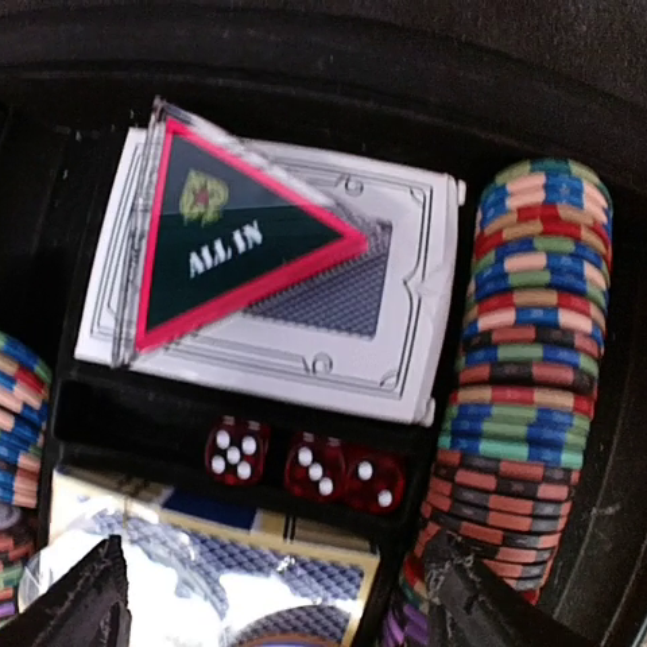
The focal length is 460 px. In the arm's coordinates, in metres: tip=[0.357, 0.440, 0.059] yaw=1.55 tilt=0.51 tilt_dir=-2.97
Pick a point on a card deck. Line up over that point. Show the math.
Card deck: at (384, 351)
Where the gripper would land: (282, 544)
Error right in the image ~ 0.024 m
Error up in the image ~ 0.048 m
Image right, in the arm's axes = (cos(yaw), sin(yaw)) = (cos(1.55), sin(1.55)) = (0.021, 1.000)
Image up, in the arm's axes = (-sin(yaw), cos(yaw)) = (-1.000, 0.021)
Move = error right * image right + error up * image up = 0.024 * (0.021, 1.000) + 0.048 * (-1.000, 0.021) = (-0.047, 0.025) m
New position = tip + move = (0.357, 0.440) + (-0.047, 0.025) = (0.310, 0.465) m
Distance to move = sqrt((-0.047)**2 + 0.025**2) = 0.053 m
Lined up already (within 0.02 m)? 0.053 >= 0.02, so no
